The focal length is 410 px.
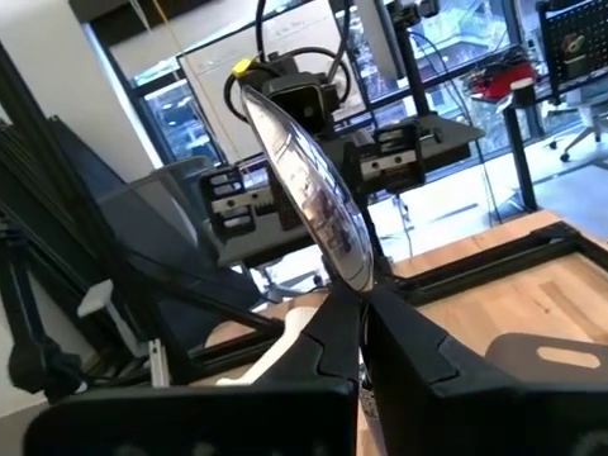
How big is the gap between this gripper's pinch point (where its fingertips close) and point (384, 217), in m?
3.354

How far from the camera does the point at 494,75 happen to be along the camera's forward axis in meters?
2.428

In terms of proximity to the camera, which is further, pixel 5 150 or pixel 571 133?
pixel 571 133

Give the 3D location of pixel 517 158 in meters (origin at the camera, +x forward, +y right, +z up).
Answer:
(2.517, 1.359, 0.439)

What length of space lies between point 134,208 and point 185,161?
0.349 m

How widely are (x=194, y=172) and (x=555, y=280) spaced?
1.882 meters

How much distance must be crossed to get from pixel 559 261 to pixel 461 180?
3.050 meters

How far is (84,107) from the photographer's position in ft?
10.653

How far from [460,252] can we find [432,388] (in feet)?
2.588

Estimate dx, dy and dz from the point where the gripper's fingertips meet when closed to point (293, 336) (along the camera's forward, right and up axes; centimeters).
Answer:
(54.9, -3.4, -15.4)

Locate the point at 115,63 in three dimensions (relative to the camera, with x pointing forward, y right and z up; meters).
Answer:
(3.352, -1.495, 1.309)

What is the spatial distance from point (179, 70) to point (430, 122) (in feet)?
8.567

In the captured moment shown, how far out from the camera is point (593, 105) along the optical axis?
2.972m

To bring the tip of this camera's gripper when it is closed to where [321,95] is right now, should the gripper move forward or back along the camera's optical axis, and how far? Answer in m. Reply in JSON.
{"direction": "forward", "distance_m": 0.230}

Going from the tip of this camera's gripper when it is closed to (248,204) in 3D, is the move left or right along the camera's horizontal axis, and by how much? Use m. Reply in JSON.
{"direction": "left", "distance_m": 0.063}

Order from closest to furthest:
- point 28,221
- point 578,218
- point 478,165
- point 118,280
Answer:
point 118,280, point 578,218, point 28,221, point 478,165

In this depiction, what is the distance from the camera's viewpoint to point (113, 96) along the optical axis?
325.5 centimetres

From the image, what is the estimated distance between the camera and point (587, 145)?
3139 millimetres

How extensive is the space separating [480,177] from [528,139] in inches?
22.37

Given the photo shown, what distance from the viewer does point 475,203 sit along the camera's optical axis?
9.780ft

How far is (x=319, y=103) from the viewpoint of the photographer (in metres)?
0.341

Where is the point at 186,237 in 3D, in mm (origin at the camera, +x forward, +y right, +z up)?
(2330, -647, -53)

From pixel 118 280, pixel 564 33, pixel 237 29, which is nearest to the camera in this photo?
pixel 118 280

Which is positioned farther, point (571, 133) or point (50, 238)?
point (571, 133)

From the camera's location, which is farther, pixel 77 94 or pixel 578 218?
pixel 77 94

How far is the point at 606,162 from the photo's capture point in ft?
9.253

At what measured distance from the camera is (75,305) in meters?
2.866
